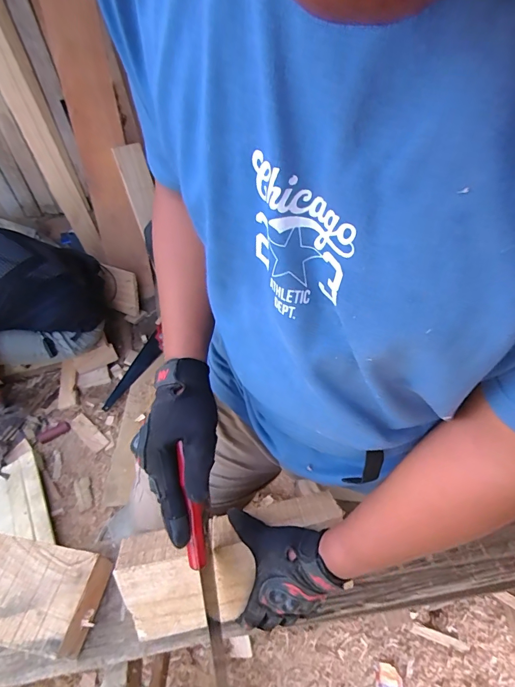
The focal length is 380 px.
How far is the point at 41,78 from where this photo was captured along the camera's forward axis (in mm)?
1557

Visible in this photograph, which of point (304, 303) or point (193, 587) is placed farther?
point (193, 587)

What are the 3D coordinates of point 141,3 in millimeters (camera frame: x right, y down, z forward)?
(-74, -217, 245)

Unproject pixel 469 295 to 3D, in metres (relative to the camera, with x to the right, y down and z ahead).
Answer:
(0.106, -0.024, 0.192)

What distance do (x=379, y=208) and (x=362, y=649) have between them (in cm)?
128.2

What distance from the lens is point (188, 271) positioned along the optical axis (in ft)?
1.456

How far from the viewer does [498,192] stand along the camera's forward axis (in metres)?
0.161

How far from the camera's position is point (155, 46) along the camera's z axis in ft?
0.811

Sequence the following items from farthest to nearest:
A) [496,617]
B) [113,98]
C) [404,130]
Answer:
[113,98]
[496,617]
[404,130]

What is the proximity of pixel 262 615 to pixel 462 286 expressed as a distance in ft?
1.526

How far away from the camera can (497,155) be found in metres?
0.155

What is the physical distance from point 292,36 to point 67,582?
25.44 inches

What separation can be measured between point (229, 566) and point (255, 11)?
530 millimetres

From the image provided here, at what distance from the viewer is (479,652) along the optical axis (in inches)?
39.87

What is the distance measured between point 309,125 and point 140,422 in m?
1.346

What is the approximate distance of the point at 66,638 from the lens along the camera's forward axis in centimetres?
48.6

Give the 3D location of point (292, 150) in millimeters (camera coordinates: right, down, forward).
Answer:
(19, -107, 212)

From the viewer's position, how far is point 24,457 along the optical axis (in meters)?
1.345

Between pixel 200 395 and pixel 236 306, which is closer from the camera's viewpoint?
pixel 236 306

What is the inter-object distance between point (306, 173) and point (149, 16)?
14.9cm

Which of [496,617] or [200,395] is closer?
[200,395]

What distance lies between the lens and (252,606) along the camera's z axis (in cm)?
46.8

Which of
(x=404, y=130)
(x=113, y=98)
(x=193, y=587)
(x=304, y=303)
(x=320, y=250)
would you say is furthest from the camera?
(x=113, y=98)
